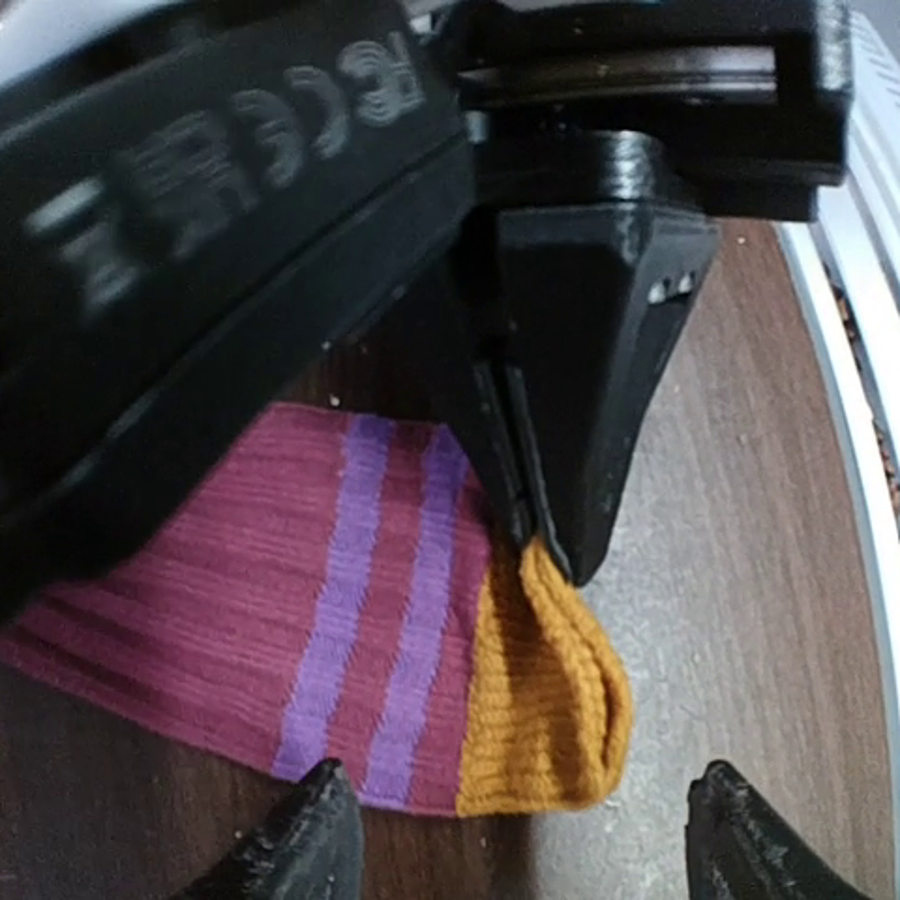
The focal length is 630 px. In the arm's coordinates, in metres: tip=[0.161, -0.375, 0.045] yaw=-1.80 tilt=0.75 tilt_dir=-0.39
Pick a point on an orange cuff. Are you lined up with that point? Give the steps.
Orange cuff: at (548, 704)
Going straight down, the gripper lands at: (508, 776)
Gap right in the image ≈ 0.007 m
Gap up in the image ≈ 0.014 m
Image right, in the arm's axes = (cos(yaw), sin(yaw)) = (cos(-1.80), sin(-1.80)) = (-0.227, -0.974)
Image up, in the arm's axes = (-sin(yaw), cos(yaw)) = (0.974, -0.227)
Move = gap right × image right + gap up × image up = 0.007 × (-0.227, -0.974) + 0.014 × (0.974, -0.227) = (0.012, -0.010) m
Target = tip + move = (0.161, -0.375) + (0.012, -0.010) = (0.173, -0.385) m
Distance to move = √(0.012² + (-0.010)²) = 0.016 m
Lined up (within 0.02 m)? 0.016 < 0.02, so yes
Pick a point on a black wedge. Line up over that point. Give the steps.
Black wedge: at (576, 375)
Going straight down, the gripper lands at: (508, 776)
Gap right in the image ≈ 0.004 m
Gap up in the image ≈ 0.063 m
Image right, in the arm's axes = (cos(yaw), sin(yaw)) = (cos(-1.80), sin(-1.80)) = (-0.227, -0.974)
Image up, in the arm's axes = (-sin(yaw), cos(yaw)) = (0.974, -0.227)
Move = gap right × image right + gap up × image up = 0.004 × (-0.227, -0.974) + 0.063 × (0.974, -0.227) = (0.060, -0.018) m
Target = tip + move = (0.161, -0.375) + (0.060, -0.018) = (0.221, -0.393) m
Distance to move = √(0.060² + (-0.018)²) = 0.063 m
Lined up before moving (within 0.02 m)? 0.063 ≥ 0.02, so no
